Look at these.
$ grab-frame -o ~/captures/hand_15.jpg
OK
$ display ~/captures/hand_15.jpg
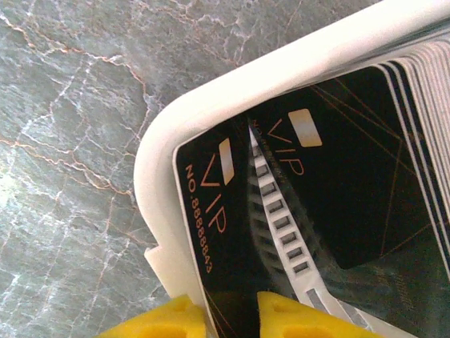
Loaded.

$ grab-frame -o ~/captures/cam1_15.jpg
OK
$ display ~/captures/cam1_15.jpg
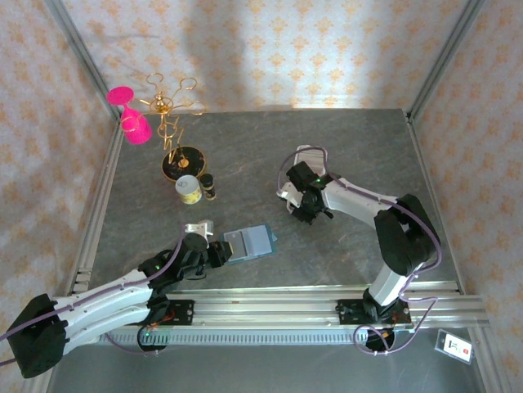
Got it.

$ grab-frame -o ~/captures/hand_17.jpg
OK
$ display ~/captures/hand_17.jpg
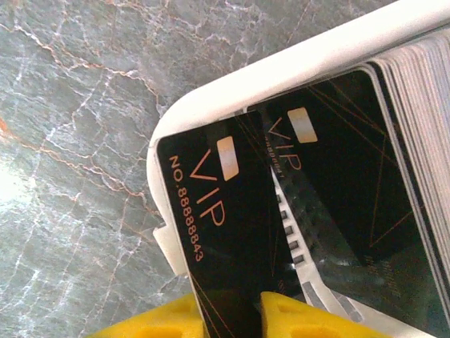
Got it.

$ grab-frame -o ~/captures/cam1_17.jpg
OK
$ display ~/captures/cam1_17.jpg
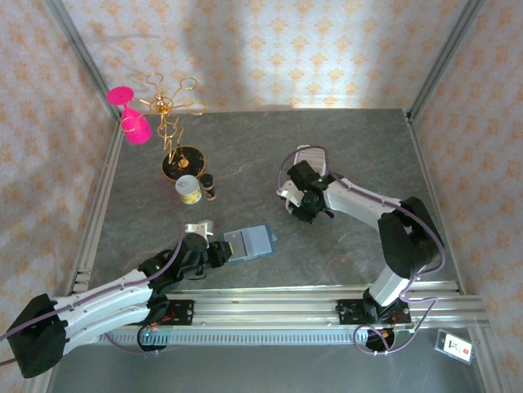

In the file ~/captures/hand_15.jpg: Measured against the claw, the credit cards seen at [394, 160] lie right.
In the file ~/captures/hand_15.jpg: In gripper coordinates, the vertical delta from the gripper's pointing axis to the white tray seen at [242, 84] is 6.3 cm up.
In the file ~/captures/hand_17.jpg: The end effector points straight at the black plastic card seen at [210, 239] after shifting 0.7 cm to the left and 3.1 cm up.
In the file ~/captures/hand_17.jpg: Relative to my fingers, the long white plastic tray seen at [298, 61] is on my right.
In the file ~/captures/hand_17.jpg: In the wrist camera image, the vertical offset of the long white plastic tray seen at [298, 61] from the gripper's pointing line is 6.7 cm up.
